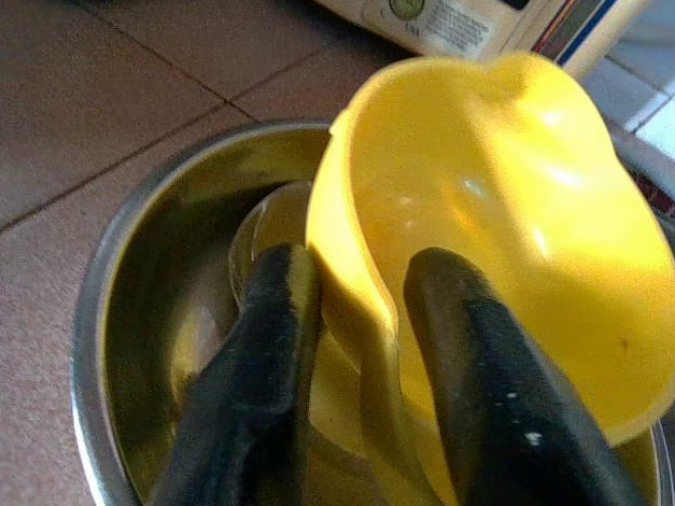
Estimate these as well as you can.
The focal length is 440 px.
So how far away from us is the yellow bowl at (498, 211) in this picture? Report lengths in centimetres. 17.5 cm, roughly.
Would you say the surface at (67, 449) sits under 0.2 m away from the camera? yes
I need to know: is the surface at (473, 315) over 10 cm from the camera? no
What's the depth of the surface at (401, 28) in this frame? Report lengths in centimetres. 23.8 cm.
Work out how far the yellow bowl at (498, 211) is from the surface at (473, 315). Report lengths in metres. Somewhere around 0.114 m.
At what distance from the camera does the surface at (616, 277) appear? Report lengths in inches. It's 6.0 in away.
